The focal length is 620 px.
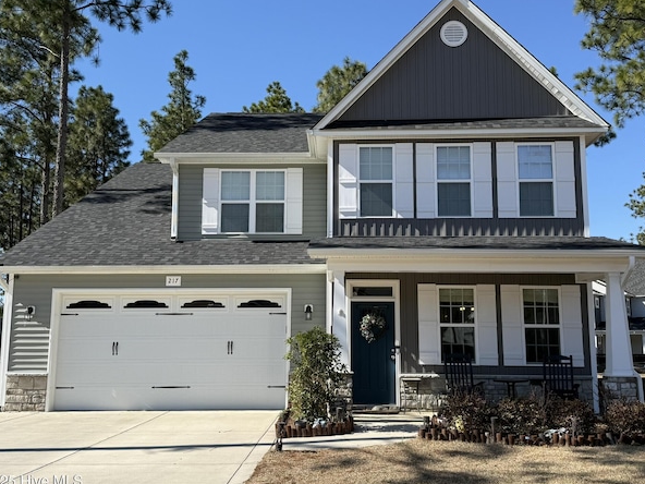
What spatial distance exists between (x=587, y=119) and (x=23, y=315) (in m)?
12.2

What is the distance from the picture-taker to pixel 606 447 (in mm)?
8046

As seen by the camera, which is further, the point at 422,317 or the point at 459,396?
the point at 422,317

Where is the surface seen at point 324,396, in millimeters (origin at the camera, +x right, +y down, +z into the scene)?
(25, 2424, 9746)

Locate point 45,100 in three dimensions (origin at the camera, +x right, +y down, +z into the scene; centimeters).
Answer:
(-1090, -554, 2431)

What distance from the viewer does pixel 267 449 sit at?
8.34 m

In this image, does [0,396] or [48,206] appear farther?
[48,206]

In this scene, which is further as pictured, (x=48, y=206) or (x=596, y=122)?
(x=48, y=206)

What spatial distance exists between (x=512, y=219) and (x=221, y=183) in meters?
6.25

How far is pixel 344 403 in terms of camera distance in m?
10.1

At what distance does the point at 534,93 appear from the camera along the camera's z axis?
42.0 ft

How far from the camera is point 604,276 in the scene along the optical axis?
11245 millimetres

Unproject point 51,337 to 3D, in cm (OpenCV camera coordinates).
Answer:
(-560, 197, 1279)

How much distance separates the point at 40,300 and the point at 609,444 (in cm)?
1083

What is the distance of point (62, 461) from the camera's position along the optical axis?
7.72 m

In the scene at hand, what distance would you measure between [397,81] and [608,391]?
282 inches

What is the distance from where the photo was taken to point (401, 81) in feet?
42.5

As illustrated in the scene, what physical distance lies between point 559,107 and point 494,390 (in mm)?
5864

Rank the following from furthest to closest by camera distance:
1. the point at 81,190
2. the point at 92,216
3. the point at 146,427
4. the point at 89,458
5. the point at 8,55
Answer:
the point at 81,190 → the point at 8,55 → the point at 92,216 → the point at 146,427 → the point at 89,458

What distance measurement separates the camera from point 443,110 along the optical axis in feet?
42.1

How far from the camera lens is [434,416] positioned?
370 inches

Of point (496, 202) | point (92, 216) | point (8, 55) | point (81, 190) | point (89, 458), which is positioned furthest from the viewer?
point (81, 190)

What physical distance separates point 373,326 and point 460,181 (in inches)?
134
